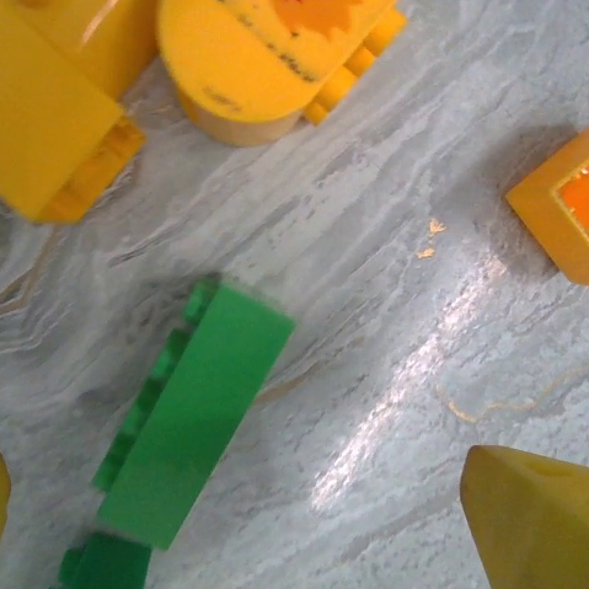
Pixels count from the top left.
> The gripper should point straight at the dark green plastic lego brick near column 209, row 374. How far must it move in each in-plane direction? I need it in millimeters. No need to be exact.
5 millimeters to the left and 9 millimeters up, roughly.
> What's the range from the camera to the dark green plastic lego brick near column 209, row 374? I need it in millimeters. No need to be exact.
Roughly 108 millimeters.
